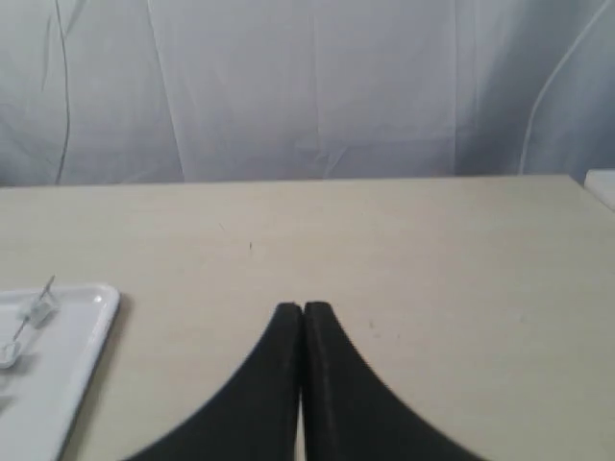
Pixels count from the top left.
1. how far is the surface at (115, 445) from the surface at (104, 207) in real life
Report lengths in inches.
about 15.2 in
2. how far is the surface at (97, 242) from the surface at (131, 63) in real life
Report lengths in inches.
about 12.2 in
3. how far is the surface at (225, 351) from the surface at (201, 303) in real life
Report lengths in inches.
about 2.8 in
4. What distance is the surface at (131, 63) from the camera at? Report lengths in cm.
about 72.7 cm
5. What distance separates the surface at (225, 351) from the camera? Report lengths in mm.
about 395 mm
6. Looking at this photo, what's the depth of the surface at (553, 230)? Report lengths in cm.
about 54.9 cm
